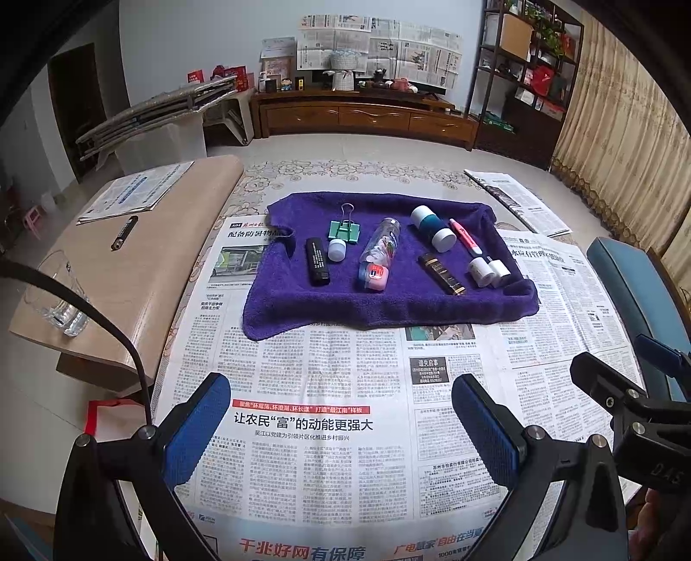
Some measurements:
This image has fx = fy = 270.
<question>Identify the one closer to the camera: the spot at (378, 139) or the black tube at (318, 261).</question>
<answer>The black tube at (318, 261).</answer>
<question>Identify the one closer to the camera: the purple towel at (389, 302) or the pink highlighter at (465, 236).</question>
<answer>The purple towel.</answer>
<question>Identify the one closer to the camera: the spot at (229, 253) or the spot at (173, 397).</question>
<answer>The spot at (173, 397).</answer>
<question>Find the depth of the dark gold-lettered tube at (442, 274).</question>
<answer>32.7 cm.</answer>
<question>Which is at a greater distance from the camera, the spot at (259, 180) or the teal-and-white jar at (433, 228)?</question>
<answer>The spot at (259, 180).</answer>
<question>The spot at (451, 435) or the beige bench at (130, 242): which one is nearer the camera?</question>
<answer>The spot at (451, 435).</answer>
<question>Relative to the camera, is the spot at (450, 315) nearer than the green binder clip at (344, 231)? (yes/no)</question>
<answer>Yes.</answer>
